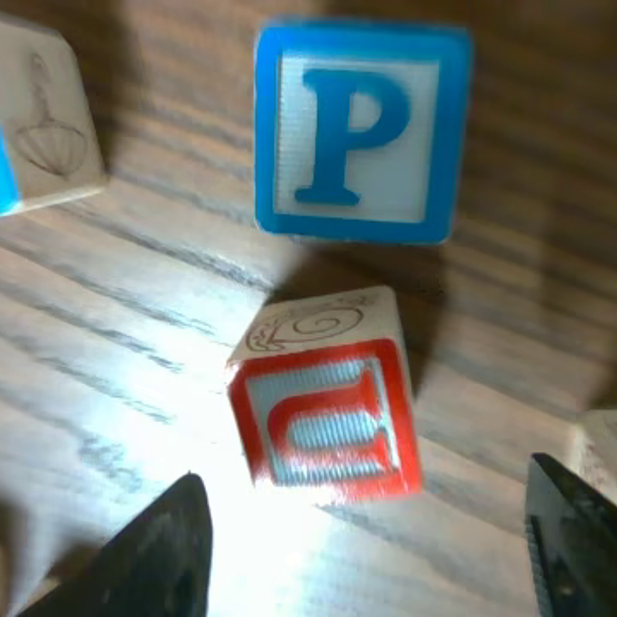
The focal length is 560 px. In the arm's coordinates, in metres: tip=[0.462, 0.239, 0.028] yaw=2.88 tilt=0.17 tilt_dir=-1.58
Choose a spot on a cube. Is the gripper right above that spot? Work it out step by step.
Cube: pixel (362, 83)
Going straight down, the gripper lands at: (350, 495)
Gap right in the picture ≈ 0.001 m
Gap up in the picture ≈ 0.069 m
Picture right, in the arm's axes = (cos(yaw), sin(yaw)) = (cos(2.88), sin(2.88)) = (-0.966, 0.259)
Picture up, in the arm's axes = (-sin(yaw), cos(yaw)) = (-0.259, -0.966)
Move = gap right × picture right + gap up × picture up = 0.001 × (-0.966, 0.259) + 0.069 × (-0.259, -0.966) = (-0.019, -0.066) m
New position = tip + move = (0.462, 0.239) + (-0.019, -0.066) = (0.443, 0.173) m
Distance to move = √((-0.019)² + (-0.066)²) = 0.069 m
Lined up (within 0.02 m)? 0.069 ≥ 0.02, so no
